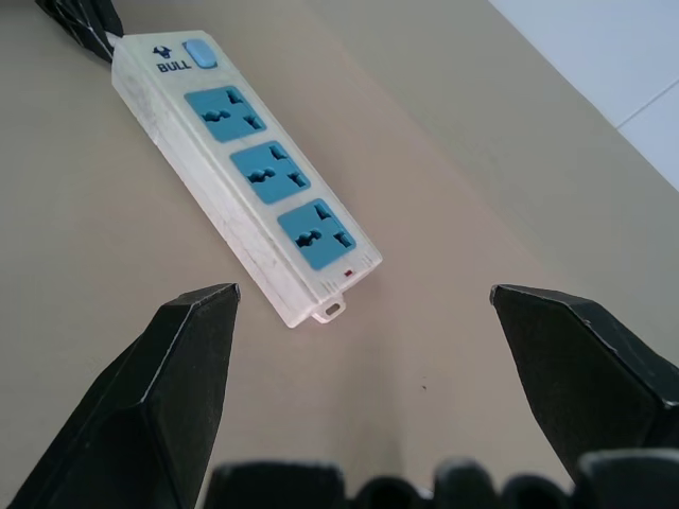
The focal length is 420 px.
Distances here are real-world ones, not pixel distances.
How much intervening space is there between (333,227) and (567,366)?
0.155 m

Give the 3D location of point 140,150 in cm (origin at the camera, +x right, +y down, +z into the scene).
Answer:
(-10.7, -5.8, 23.0)

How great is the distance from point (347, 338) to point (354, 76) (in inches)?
9.62

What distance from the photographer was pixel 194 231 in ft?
0.725

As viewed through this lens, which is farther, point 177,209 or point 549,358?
point 177,209

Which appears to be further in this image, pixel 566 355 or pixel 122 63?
pixel 122 63

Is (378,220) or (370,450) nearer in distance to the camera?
(370,450)

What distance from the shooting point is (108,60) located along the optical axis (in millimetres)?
244

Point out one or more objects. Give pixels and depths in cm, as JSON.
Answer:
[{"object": "strip", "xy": [244, 159], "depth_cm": 21.3}]

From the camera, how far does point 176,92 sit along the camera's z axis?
0.702ft

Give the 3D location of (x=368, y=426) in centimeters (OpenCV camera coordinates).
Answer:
(1.8, 8.8, 21.3)

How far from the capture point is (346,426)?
0.207m

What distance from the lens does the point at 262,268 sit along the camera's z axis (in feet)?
0.679

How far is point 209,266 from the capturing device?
0.707 ft

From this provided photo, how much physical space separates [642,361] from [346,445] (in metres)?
0.165

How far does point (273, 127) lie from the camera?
9.27 inches

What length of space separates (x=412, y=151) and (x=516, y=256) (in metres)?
0.125

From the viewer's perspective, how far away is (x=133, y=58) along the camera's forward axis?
0.698 feet
